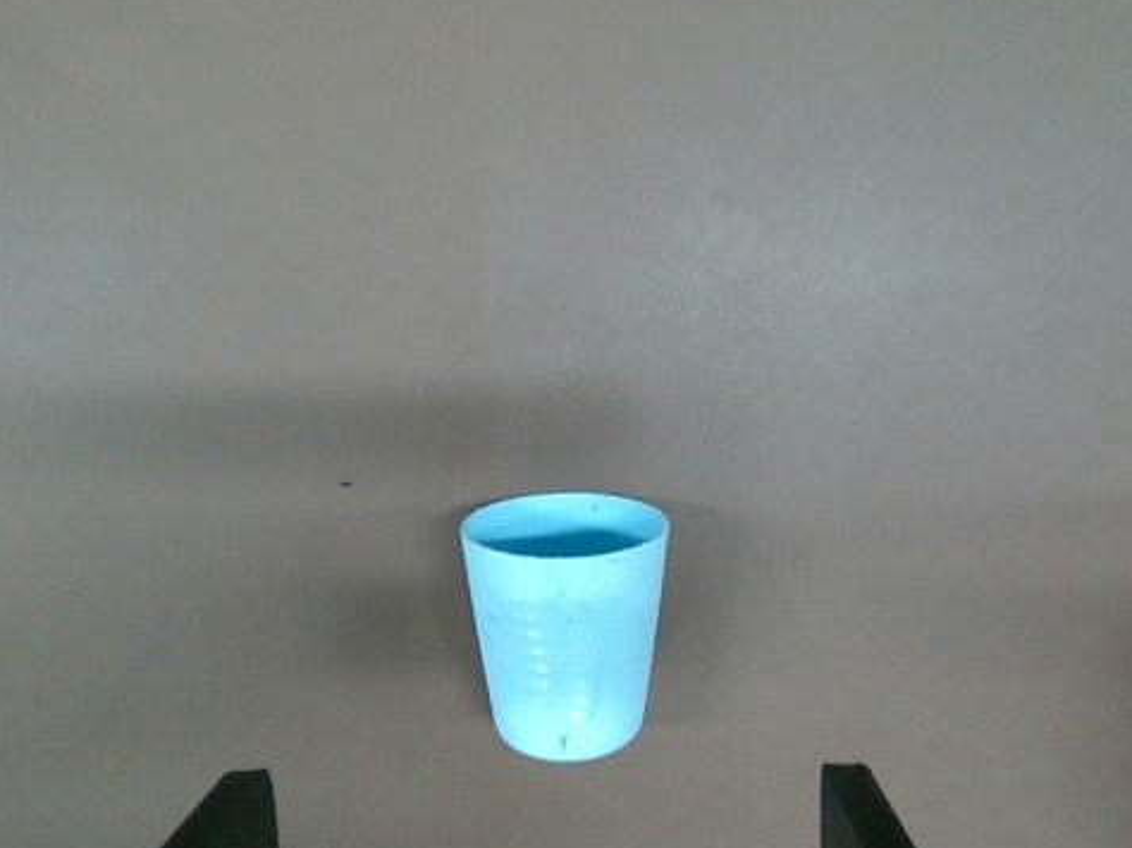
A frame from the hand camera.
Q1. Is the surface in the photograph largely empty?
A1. Yes, the surface is largely empty.

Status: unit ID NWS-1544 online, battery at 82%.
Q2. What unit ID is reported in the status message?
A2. The reported unit ID is NWS-1544.

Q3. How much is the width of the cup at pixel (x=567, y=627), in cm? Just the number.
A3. 6.2

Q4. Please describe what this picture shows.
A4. The picture shows a light blue, tapered cup on a plain greyish-brown surface, with two dark gripper tips visible at the bottom edge.

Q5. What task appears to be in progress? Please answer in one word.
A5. Grasping

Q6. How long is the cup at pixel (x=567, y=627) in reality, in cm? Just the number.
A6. 9.8

